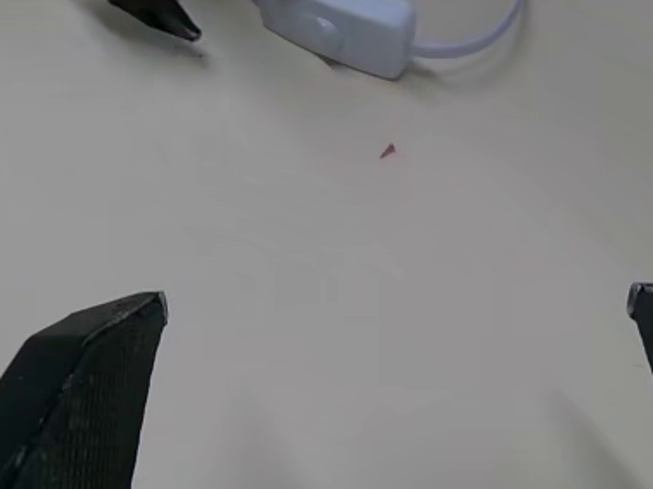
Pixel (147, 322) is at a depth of 9 centimeters.
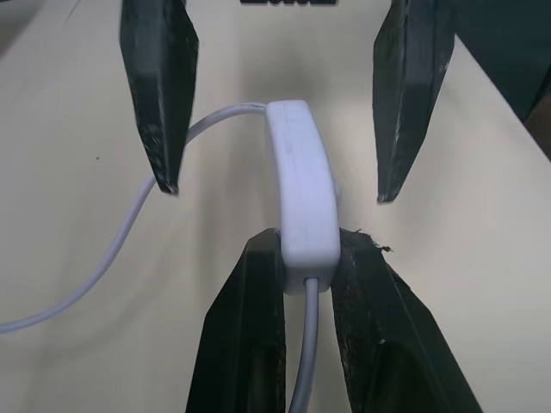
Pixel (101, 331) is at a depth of 17 centimeters.
